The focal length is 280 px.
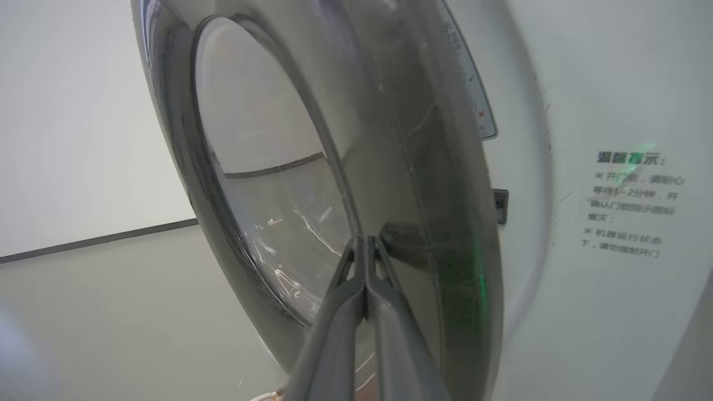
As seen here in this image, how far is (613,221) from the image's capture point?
124mm

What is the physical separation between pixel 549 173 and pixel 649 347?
10.2cm

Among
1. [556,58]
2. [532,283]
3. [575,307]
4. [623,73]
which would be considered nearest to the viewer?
[623,73]

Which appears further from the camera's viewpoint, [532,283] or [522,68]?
[532,283]

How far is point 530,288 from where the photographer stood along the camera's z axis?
17.9cm

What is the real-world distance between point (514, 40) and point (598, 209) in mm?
93

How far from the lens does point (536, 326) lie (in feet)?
0.59

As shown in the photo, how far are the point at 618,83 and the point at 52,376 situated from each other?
1.34 metres

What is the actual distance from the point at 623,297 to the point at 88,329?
120.6 centimetres

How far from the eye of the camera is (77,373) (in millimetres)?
777

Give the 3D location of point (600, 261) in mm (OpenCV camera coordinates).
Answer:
(125, 20, 135)

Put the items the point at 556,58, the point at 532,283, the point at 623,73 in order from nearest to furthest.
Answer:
the point at 623,73, the point at 556,58, the point at 532,283

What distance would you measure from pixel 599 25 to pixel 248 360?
83.5 centimetres

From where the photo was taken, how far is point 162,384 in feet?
2.28

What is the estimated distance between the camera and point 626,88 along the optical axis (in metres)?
0.10

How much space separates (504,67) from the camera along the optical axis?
0.14 m

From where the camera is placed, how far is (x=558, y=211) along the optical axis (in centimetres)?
15.1

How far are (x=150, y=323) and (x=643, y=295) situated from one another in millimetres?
1209

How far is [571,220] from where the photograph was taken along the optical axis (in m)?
0.15

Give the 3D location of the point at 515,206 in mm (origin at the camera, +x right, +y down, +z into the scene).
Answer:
(97, -9, 164)

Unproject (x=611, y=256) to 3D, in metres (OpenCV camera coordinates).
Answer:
(0.126, 0.017, 0.130)

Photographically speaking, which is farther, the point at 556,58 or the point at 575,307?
the point at 575,307
